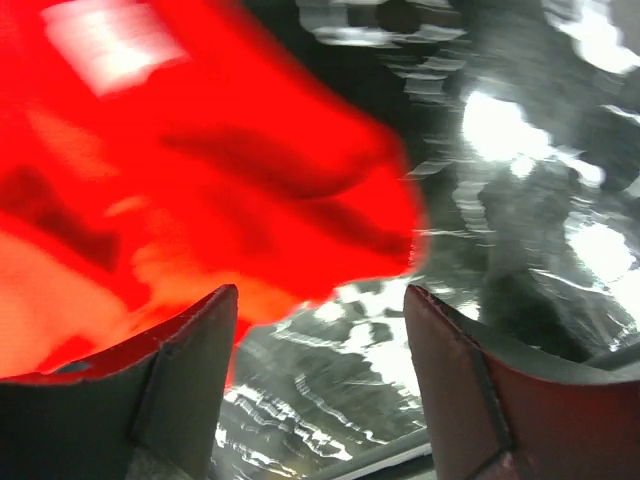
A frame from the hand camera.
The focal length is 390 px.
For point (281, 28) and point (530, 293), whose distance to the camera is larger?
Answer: Point (530, 293)
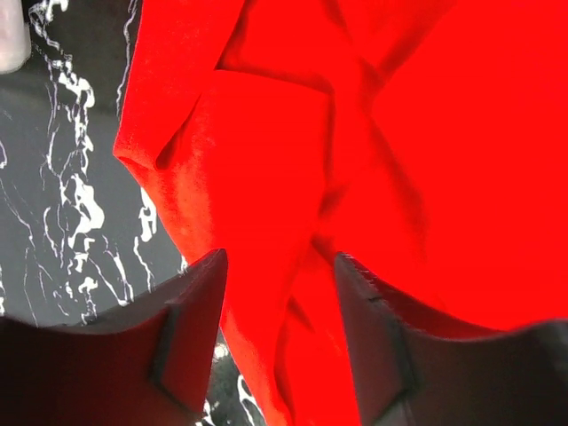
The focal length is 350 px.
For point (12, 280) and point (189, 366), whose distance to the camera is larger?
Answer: Point (12, 280)
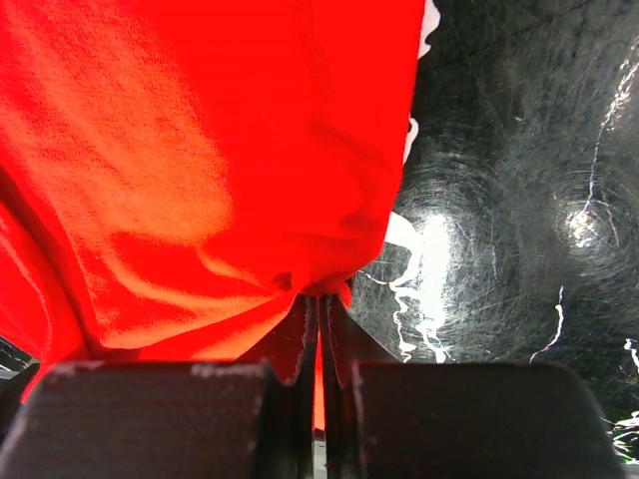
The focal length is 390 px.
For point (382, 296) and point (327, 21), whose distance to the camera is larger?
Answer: Point (382, 296)
